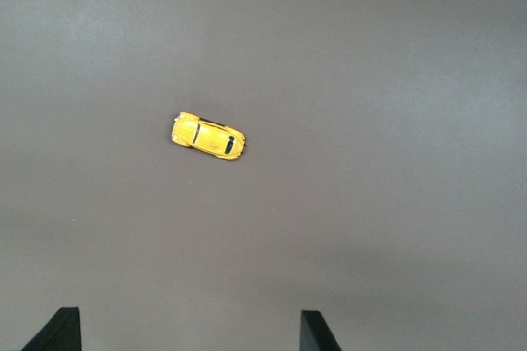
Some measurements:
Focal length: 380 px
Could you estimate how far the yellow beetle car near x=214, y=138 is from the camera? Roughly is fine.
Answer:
538mm.
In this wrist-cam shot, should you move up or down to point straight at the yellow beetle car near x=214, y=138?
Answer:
Up.
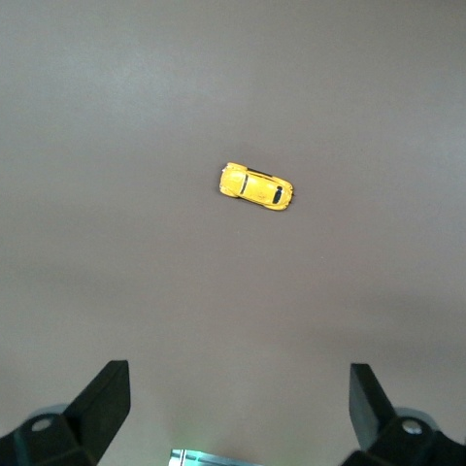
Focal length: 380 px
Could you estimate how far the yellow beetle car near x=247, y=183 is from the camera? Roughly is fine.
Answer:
538mm.
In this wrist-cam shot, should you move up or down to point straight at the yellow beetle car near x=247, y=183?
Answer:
Up.
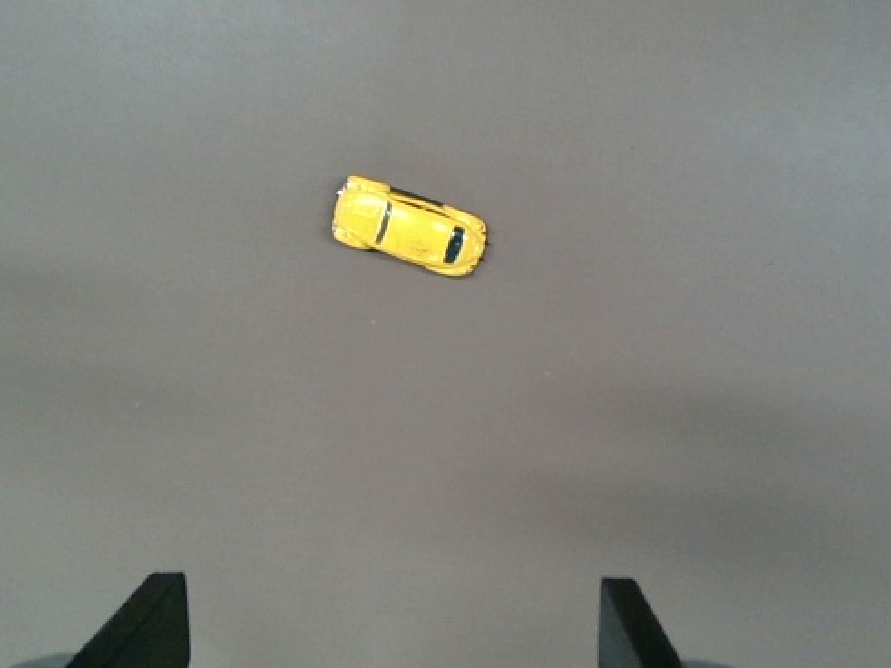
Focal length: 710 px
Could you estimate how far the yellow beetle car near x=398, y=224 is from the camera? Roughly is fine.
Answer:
473mm.
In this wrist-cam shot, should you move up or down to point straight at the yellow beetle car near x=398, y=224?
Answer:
Up.
